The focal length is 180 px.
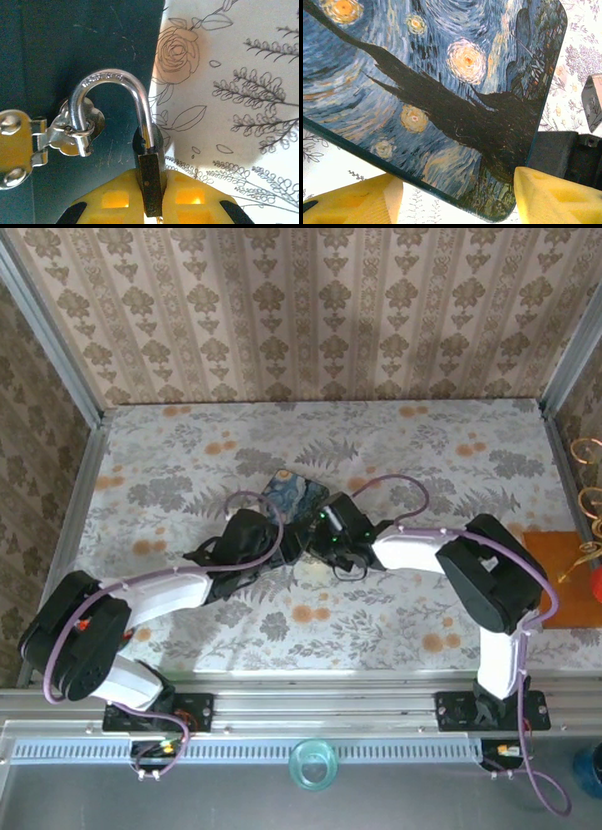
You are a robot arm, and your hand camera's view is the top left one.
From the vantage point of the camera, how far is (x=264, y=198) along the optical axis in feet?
0.242

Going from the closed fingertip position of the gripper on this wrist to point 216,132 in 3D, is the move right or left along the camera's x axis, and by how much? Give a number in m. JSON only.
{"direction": "right", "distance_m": 0.028}

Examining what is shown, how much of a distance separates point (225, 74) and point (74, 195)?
3.42 inches

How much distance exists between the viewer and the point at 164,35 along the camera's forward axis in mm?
86

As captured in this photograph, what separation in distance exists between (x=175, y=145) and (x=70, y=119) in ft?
0.172

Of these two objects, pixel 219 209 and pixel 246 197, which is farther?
pixel 246 197

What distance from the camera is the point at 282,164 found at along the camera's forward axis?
6.8 centimetres

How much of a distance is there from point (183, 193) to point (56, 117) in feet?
0.184

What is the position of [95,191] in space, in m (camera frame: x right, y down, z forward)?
(-0.022, 0.031, 0.071)

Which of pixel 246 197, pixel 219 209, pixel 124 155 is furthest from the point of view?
pixel 124 155

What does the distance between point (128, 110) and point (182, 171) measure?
4.2 cm

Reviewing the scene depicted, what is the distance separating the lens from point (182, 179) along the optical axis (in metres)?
0.080

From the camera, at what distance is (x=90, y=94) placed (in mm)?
76

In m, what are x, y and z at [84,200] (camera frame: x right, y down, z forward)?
(-0.024, 0.032, 0.065)

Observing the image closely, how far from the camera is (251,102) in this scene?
0.070 m

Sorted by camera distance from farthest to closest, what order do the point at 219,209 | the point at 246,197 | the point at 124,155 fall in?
the point at 124,155 > the point at 246,197 > the point at 219,209

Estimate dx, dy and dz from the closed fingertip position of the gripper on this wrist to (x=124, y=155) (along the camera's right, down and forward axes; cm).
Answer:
(-1.5, -1.2, 0.5)

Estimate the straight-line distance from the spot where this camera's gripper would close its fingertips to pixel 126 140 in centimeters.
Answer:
2.5

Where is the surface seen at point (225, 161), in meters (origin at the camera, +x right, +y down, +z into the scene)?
(0.033, 0.022, 0.080)

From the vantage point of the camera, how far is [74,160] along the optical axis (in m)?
0.078

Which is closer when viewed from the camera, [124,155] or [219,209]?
[219,209]

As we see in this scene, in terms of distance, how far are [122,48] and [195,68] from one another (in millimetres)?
33

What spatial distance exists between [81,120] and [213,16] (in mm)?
65

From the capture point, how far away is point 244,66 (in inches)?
2.73

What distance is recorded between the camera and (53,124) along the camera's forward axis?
6.4 centimetres

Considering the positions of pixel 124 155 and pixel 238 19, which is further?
pixel 124 155
